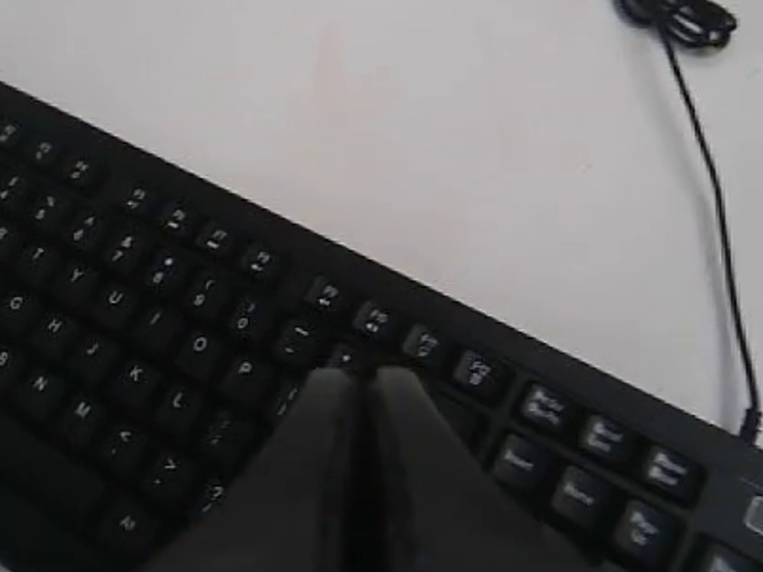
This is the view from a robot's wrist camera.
Query: For alignment with the keyboard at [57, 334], would you move the gripper left or right?
A) left
B) right
Result: A
Query: What's the approach distance from the fingertips to the keyboard?
A) 0.404 m
B) 0.047 m
C) 0.096 m
D) 0.197 m
Result: D
